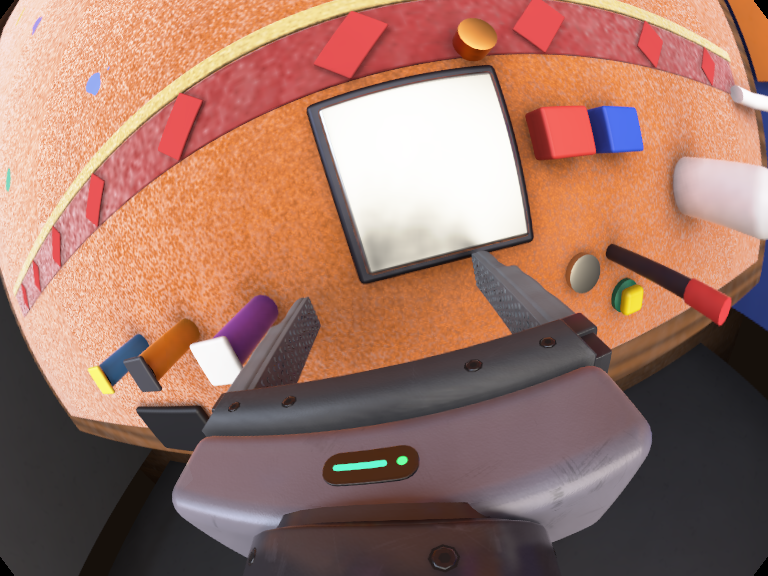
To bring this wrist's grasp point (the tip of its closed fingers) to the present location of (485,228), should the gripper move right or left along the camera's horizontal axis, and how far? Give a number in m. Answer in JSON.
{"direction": "right", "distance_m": 0.062}

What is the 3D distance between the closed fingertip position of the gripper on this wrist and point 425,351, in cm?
8.2

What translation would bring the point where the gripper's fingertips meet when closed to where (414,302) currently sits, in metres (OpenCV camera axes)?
(0.019, 0.009, 0.038)

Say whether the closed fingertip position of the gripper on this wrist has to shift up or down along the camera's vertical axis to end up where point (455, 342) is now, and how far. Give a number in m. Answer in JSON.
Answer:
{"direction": "down", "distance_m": 0.045}

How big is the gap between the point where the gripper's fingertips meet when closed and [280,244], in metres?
0.096

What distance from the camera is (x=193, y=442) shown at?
0.972 feet

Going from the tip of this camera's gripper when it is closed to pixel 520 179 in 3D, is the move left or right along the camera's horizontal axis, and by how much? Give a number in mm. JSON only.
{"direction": "right", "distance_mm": 86}

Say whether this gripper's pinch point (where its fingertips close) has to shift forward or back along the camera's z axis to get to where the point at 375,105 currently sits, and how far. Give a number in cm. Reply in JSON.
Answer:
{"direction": "back", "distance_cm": 3.5}

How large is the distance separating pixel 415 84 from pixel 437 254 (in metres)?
0.114

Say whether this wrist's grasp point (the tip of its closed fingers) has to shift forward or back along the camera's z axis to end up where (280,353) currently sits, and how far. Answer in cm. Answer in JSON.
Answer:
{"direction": "back", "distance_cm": 5.5}

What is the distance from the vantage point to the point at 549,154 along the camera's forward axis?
6.12 inches

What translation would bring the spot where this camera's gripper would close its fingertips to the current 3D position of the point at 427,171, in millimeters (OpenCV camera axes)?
(22, -75, -20)

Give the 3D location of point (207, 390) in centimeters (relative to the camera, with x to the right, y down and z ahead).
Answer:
(-20.6, 12.0, 27.1)

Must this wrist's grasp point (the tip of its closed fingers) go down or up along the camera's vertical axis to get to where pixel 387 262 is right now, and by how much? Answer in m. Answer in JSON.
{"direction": "up", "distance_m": 0.019}

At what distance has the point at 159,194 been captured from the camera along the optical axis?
7.51 inches

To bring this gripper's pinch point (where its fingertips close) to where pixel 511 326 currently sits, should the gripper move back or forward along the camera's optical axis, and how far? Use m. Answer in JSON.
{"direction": "back", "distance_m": 0.062}

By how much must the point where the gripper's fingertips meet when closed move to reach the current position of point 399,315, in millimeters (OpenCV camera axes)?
(7, 20, 42)

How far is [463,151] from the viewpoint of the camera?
0.525 ft

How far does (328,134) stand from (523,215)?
0.459 ft

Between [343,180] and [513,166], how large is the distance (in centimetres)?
11.2
